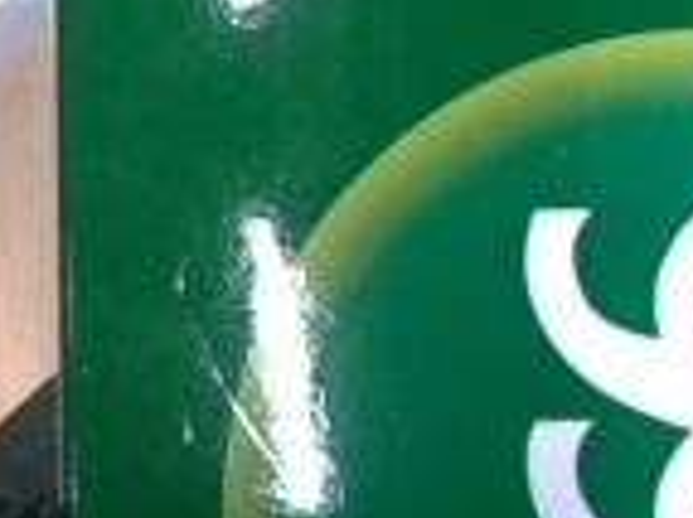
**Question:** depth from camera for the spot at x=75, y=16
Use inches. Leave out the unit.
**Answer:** 2.7

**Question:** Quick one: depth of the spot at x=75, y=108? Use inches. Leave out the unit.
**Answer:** 2.7

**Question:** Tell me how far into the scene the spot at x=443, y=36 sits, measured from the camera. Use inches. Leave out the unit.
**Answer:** 2.5

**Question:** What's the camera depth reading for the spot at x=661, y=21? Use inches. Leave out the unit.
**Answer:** 2.4

